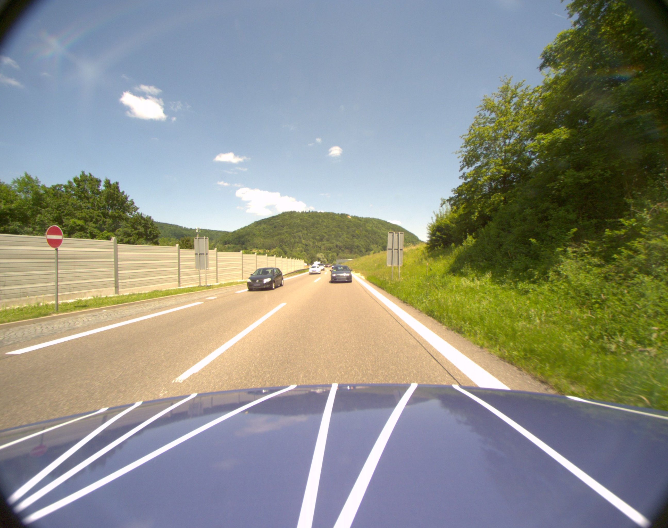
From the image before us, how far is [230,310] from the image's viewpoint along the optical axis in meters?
8.88

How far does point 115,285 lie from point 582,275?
19654mm

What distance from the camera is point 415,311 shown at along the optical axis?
7655 millimetres

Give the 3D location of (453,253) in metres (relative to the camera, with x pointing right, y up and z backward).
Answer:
(8.99, 0.98, -17.75)

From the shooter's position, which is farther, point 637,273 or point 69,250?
point 69,250

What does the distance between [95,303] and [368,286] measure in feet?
46.7

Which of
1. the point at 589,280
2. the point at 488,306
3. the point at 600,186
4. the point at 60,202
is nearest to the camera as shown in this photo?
the point at 589,280

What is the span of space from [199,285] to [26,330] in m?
11.8

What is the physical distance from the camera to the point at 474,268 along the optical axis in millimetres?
12974

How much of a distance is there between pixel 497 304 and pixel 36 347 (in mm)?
12344

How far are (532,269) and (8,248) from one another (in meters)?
19.7

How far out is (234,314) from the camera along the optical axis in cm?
812

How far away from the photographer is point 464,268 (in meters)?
13.5

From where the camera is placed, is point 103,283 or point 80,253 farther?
point 103,283

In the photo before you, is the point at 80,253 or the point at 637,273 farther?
the point at 80,253

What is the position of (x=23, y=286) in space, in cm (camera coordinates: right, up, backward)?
(-1225, -77, -920)

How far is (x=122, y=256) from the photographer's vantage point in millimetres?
12735

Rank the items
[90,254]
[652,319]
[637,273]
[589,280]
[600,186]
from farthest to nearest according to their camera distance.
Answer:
[90,254] > [600,186] > [589,280] > [637,273] > [652,319]

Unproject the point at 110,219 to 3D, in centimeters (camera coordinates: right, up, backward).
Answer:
(-3240, 684, -3379)

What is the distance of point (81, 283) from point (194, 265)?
5824 mm

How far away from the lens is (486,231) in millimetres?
15091

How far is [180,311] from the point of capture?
29.6ft

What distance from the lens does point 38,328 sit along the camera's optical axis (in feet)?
22.3
